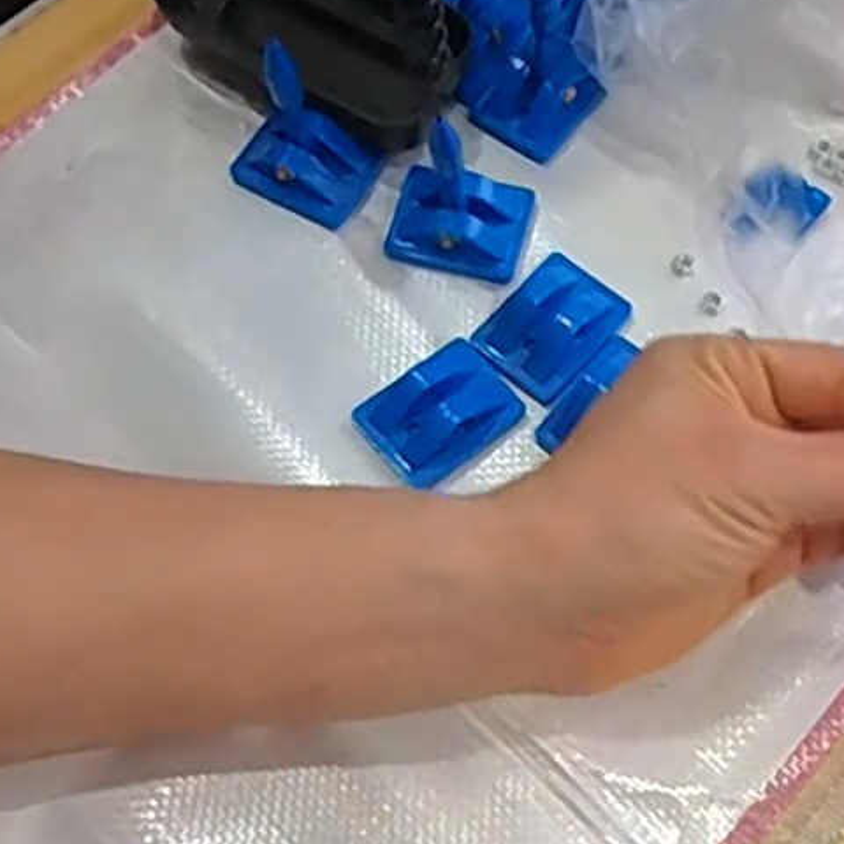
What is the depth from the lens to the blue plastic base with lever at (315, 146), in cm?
34.6
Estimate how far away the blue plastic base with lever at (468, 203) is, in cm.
34.3
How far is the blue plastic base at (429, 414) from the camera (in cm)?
33.3
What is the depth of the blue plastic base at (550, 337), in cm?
34.5
